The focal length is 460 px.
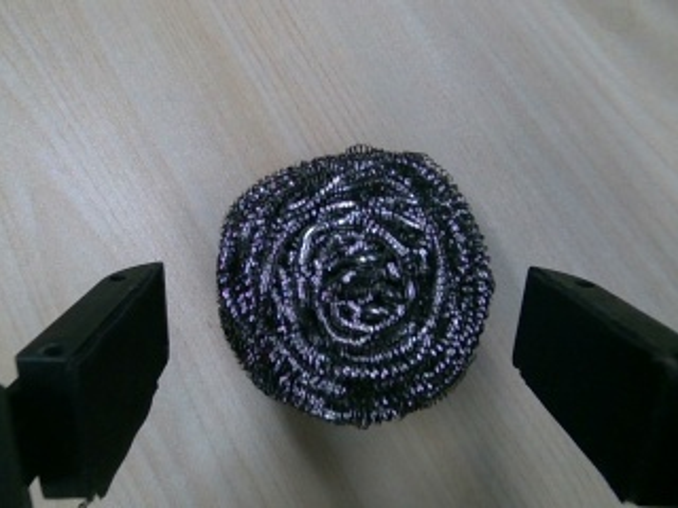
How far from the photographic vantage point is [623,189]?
0.421 ft

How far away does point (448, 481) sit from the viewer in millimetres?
126

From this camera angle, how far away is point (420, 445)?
126 millimetres

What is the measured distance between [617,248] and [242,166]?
0.338ft

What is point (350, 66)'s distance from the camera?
13.0cm

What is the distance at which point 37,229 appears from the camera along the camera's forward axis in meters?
0.128

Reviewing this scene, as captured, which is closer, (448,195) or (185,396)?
(448,195)

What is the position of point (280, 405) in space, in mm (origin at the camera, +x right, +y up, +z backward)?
(-16, -42, -126)

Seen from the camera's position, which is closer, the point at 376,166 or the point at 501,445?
the point at 376,166

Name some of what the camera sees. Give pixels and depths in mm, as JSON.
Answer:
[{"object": "round steel-wool scourer", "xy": [354, 286], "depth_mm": 89}]

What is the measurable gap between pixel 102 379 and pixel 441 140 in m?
0.102

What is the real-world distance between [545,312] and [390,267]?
0.029 m

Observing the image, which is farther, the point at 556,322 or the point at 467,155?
the point at 467,155

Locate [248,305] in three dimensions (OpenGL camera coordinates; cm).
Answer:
(-1.8, -1.0, -9.2)

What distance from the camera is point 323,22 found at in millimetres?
130

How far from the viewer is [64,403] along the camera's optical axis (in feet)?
0.192

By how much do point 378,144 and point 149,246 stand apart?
0.071 m

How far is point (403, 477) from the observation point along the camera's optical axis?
0.126m
